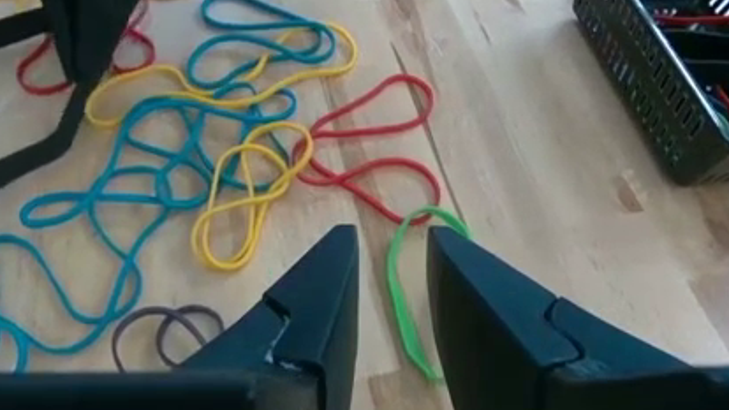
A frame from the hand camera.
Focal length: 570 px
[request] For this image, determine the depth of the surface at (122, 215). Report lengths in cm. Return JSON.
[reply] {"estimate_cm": 24.1}
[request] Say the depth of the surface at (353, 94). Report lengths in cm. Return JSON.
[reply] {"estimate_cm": 28.8}
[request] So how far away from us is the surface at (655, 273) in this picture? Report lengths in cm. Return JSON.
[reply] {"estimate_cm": 25.2}
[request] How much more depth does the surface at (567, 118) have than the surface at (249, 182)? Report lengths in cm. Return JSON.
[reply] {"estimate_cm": 4.0}
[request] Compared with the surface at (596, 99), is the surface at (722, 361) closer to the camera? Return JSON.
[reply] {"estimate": true}
